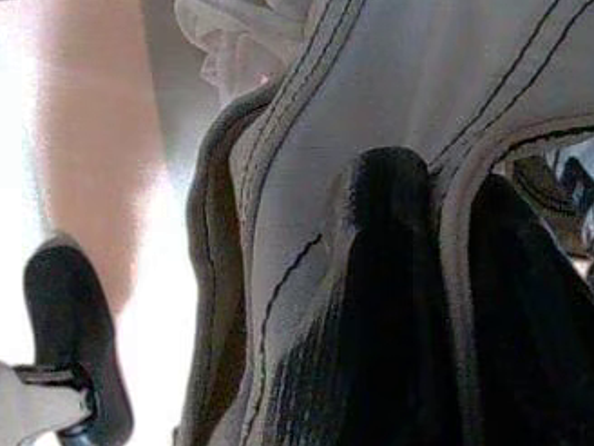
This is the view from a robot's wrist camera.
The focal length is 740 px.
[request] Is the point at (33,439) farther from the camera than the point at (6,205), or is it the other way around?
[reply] The point at (6,205)
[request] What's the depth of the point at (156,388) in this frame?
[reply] Roughly 0.685m
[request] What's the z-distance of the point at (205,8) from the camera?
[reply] Roughly 0.587m
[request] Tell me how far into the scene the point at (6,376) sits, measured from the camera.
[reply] Roughly 0.532m
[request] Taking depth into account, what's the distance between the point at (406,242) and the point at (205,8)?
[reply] Roughly 0.551m
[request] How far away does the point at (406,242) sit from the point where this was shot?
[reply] Roughly 0.072m
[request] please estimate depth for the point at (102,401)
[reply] Roughly 0.674m
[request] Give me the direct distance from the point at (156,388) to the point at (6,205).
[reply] Roughly 0.214m
